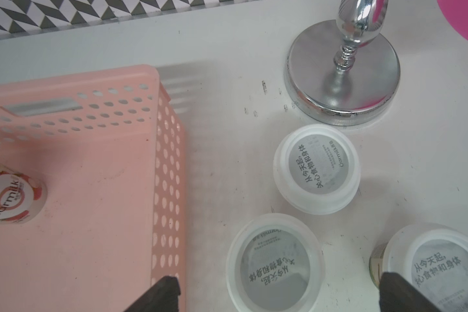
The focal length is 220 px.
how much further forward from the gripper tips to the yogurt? 10.6 centimeters
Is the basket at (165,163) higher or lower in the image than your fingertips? higher
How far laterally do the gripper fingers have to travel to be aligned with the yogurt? 24.8 centimeters left
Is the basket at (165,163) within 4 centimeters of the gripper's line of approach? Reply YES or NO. NO
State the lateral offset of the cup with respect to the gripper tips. 0.5 centimeters right
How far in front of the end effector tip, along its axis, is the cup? 4.8 centimeters
